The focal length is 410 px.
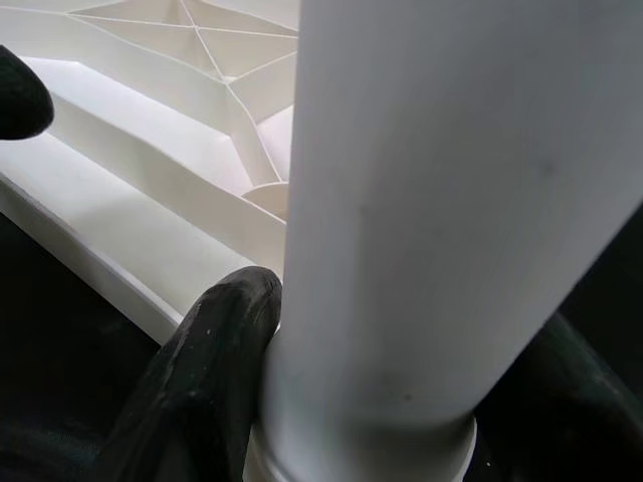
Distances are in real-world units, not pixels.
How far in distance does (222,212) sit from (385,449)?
0.435 feet

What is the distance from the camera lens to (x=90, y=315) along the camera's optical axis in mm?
150

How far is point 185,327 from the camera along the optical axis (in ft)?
0.222

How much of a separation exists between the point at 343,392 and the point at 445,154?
36 mm

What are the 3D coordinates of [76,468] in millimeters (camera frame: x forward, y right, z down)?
(118, -71, 67)

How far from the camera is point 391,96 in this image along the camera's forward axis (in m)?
0.042

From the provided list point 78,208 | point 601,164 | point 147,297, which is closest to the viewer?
point 601,164

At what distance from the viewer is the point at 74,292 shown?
15.6 centimetres

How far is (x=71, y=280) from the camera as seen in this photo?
15.9 cm

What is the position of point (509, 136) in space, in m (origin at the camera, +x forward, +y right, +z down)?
(0.043, 0.020, -0.010)

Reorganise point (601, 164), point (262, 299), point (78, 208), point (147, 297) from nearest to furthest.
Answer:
point (601, 164)
point (262, 299)
point (147, 297)
point (78, 208)

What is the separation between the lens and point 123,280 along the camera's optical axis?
0.136 meters

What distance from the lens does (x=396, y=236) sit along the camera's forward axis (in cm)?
4.9

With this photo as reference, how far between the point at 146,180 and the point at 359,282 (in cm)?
17.1

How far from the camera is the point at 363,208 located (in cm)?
4.9

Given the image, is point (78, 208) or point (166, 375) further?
point (78, 208)

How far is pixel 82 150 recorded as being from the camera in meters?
0.209

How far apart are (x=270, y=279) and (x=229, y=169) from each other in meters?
0.150

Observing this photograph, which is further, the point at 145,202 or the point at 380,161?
the point at 145,202

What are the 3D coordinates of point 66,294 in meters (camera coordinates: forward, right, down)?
(0.155, -0.097, 0.023)

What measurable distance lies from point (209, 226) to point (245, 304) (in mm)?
119

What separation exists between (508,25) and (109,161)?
0.681 ft

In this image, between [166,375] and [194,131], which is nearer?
[166,375]
